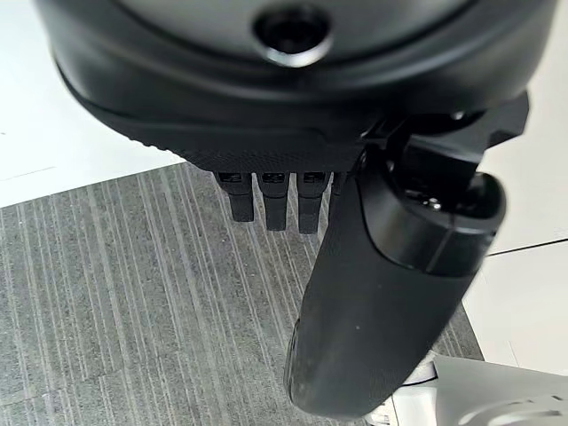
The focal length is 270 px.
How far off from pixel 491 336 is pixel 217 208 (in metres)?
0.642

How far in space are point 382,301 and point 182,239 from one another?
553 millimetres

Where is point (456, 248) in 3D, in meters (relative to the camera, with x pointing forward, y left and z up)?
(0.057, -0.034, -0.006)

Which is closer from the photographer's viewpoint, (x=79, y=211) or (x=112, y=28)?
(x=112, y=28)

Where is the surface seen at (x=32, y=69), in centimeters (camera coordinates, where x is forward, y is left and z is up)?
(32.5, 32.7, 19.0)

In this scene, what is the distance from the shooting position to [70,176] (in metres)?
0.531

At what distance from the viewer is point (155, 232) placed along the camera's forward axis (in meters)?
0.557

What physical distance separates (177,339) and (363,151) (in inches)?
22.87

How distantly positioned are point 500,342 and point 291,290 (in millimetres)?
441

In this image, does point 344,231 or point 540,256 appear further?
point 540,256

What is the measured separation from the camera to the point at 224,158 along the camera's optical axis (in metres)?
0.074

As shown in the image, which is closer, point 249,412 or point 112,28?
point 112,28

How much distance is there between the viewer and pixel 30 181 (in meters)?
0.511

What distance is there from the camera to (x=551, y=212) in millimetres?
390

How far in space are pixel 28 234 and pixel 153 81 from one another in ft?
2.329

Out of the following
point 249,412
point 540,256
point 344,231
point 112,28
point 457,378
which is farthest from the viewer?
point 249,412

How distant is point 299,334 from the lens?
101 millimetres

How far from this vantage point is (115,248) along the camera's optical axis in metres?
0.545

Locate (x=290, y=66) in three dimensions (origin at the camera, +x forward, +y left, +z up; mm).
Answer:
(48, 1, 28)

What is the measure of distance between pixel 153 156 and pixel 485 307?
763 millimetres

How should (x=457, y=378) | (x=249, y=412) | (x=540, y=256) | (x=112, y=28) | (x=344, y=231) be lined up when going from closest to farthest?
(x=112, y=28)
(x=344, y=231)
(x=457, y=378)
(x=540, y=256)
(x=249, y=412)

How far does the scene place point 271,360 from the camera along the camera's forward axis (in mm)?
537

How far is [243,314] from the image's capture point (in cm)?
54.6
